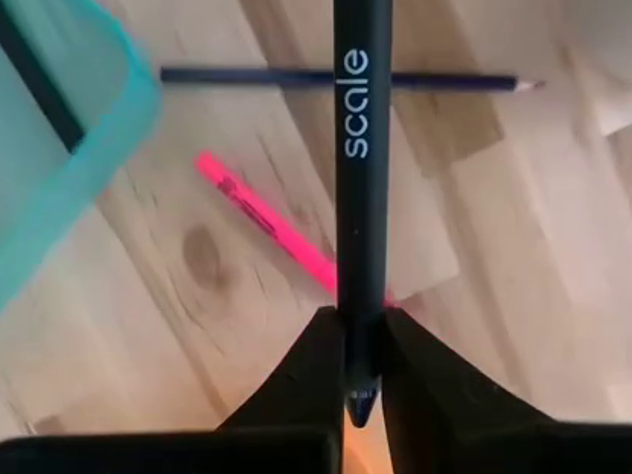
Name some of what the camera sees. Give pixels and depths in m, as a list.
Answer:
- pen (354, 153): 0.089 m

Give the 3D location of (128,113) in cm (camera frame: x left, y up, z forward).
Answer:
(8.4, 5.5, 22.3)

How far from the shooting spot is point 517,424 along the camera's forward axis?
0.195 feet

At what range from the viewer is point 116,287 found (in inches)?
9.12

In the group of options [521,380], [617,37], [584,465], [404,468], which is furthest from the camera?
[521,380]

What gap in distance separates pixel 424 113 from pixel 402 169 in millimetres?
28

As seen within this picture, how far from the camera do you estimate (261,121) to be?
227mm

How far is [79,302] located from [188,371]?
60mm

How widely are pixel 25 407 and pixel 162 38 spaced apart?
0.186 metres

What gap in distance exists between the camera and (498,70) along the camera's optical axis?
0.752 ft

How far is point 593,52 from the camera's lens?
0.229 metres

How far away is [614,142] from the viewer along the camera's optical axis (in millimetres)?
235

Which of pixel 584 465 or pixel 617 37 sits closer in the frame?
pixel 584 465

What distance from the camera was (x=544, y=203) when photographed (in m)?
0.237

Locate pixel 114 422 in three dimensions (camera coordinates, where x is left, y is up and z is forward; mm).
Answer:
(98, -91, 238)

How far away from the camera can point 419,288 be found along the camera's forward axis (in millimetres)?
238

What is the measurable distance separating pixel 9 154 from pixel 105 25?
72 millimetres

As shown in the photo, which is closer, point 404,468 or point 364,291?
point 404,468
